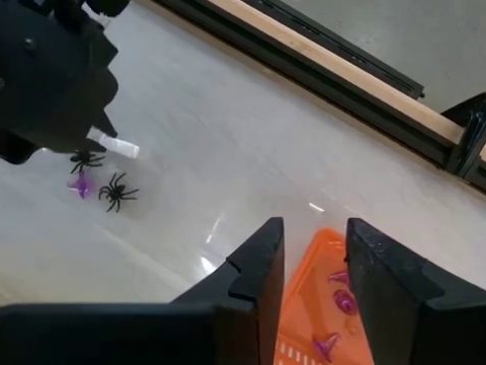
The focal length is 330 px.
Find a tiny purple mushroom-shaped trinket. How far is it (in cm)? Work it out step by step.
Position in the image: (344, 299)
Opposite edges: (335, 291), (356, 313)
Span in pixels = √((356 − 335)² + (313 − 291)²) = 30 px
True span ≈ 2.6 cm
Distance = focal length × true span ÷ span in pixels = 330 × 2.6 ÷ 30 = 28.6 cm
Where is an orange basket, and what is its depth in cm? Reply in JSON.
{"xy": [312, 317], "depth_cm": 27.8}
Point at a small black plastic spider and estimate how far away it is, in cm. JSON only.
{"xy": [114, 193], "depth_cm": 28.3}
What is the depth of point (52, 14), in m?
0.141
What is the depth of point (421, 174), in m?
0.293
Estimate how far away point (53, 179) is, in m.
0.284
